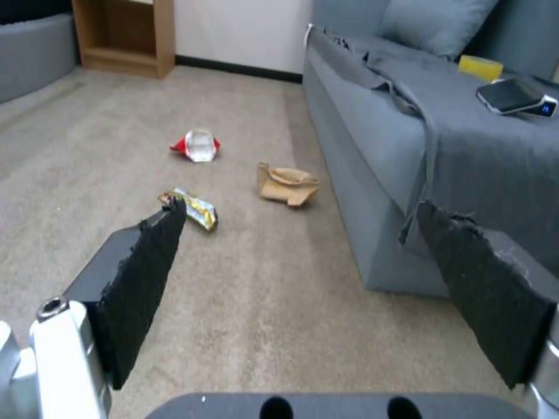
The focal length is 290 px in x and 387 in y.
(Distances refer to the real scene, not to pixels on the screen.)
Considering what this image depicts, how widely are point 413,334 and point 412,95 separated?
343 millimetres

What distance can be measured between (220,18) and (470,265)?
189.3 centimetres

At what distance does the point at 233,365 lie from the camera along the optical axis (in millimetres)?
462

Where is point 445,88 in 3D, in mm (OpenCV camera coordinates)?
(366, -206, 624)

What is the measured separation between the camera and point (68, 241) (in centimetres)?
60.2

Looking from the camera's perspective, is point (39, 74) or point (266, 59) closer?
point (39, 74)

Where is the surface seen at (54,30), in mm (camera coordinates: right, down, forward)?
(-1021, -615, 1271)

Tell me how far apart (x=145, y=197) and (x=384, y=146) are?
0.600 meters

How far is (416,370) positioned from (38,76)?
61.16 inches

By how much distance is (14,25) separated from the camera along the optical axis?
108.6 cm

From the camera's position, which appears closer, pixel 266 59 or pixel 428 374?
pixel 428 374

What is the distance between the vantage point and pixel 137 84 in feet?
4.648

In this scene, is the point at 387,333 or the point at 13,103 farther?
the point at 13,103

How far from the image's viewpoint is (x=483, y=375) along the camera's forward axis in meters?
0.508

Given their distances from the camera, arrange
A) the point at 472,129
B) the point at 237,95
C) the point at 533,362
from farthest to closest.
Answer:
the point at 237,95 → the point at 472,129 → the point at 533,362

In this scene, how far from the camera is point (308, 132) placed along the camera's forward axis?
126.8 cm

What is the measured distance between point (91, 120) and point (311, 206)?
0.856 metres

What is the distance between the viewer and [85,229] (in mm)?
636

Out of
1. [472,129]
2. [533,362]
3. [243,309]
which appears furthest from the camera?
[243,309]

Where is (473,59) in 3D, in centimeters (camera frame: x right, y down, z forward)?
(59.5, -35.4, 87.0)

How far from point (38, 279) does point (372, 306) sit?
2.130 ft

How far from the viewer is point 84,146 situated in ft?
2.956

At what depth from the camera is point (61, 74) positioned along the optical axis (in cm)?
132.5
